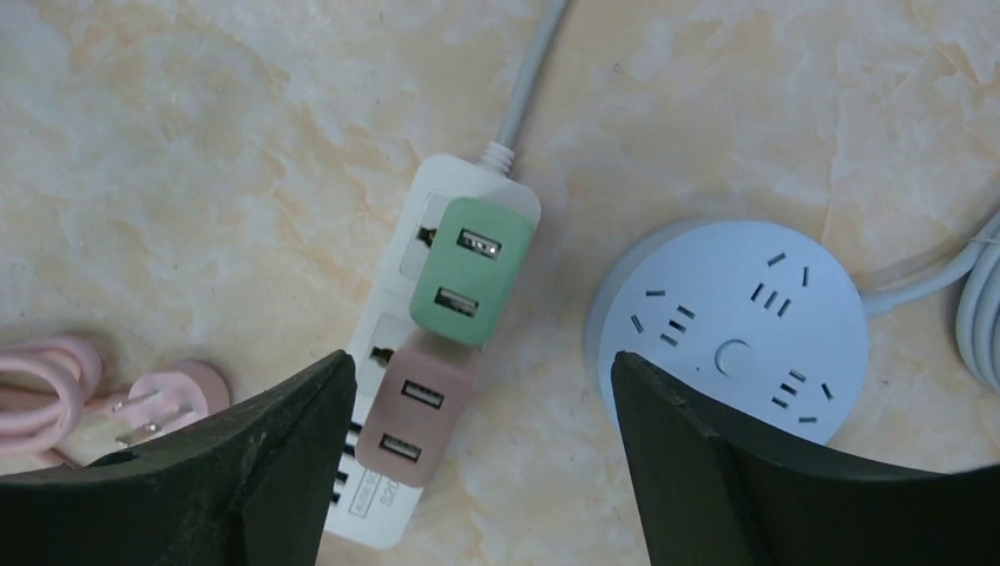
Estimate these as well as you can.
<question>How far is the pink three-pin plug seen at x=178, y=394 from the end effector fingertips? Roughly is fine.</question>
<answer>15 centimeters</answer>
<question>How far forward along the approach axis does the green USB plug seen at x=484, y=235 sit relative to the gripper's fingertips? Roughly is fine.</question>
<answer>2 centimeters</answer>
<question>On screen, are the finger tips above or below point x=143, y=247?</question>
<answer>below</answer>
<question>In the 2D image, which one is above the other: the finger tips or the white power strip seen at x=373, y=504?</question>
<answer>the finger tips</answer>
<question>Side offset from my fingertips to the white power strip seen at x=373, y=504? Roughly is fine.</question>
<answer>left: 5 centimeters</answer>
